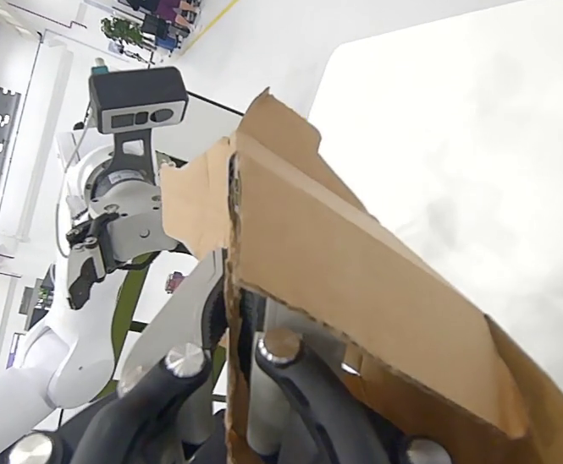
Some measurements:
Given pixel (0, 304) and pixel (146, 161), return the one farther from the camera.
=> pixel (0, 304)
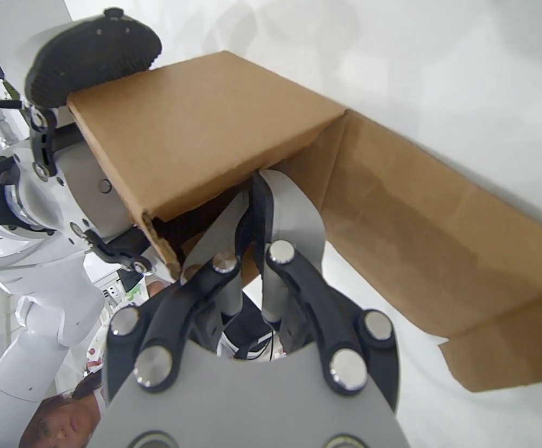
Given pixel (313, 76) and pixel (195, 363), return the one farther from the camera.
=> pixel (313, 76)
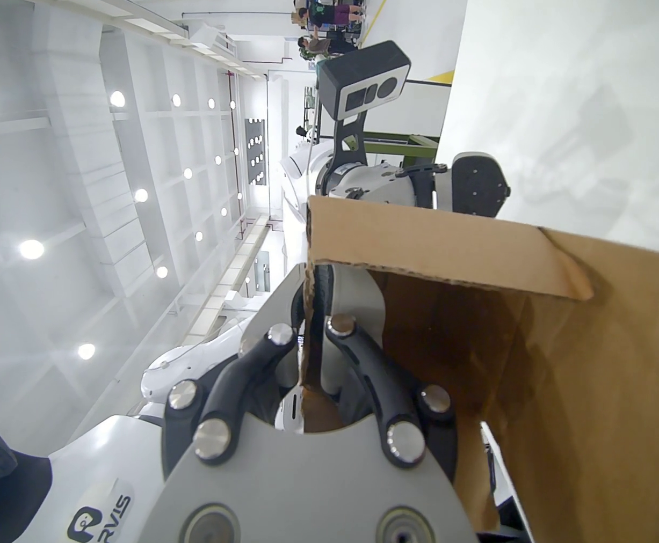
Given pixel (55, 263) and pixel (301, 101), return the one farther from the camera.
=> pixel (301, 101)
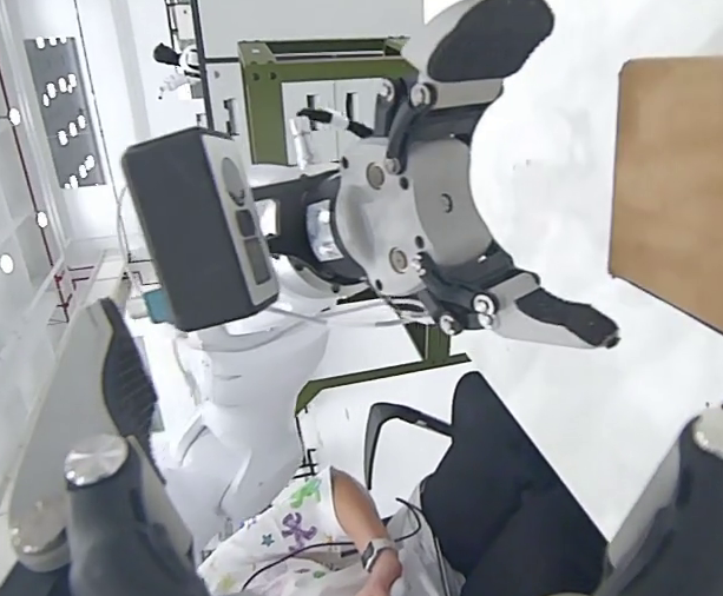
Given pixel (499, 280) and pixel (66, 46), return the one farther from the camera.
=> pixel (66, 46)
